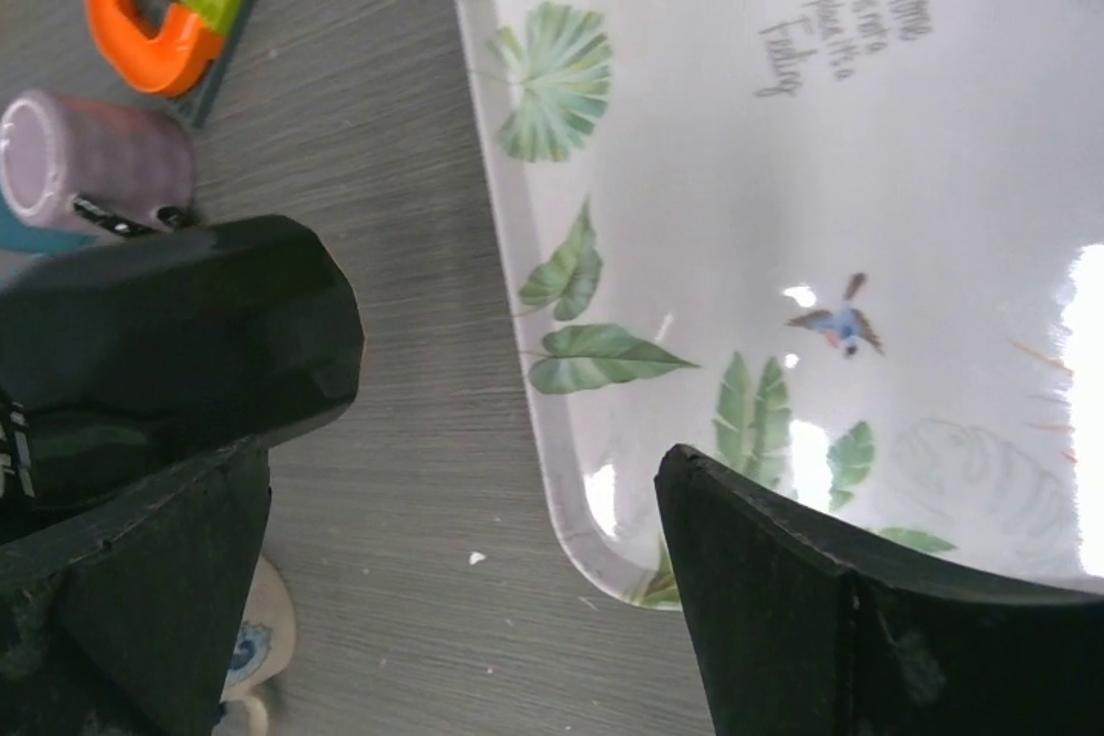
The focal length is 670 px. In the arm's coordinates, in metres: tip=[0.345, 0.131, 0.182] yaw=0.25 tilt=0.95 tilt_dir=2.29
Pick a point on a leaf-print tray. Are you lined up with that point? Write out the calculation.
Leaf-print tray: pixel (906, 232)
Going straight down, the gripper lands at: (666, 398)
Gap right in the image: about 0.085 m
Gap up in the image: about 0.063 m
Image right, in the arm's axes = (cos(yaw), sin(yaw)) = (cos(0.25), sin(0.25)) = (0.969, 0.247)
Image up, in the arm's axes = (-sin(yaw), cos(yaw)) = (-0.247, 0.969)
Move = gap right * image right + gap up * image up = 0.085 * (0.969, 0.247) + 0.063 * (-0.247, 0.969) = (0.067, 0.082) m
Target = tip + move = (0.345, 0.131) + (0.067, 0.082) = (0.412, 0.213) m
Length of the move = sqrt(0.067^2 + 0.082^2) = 0.106 m
Lined up (within 0.02 m)? 0.106 >= 0.02, so no
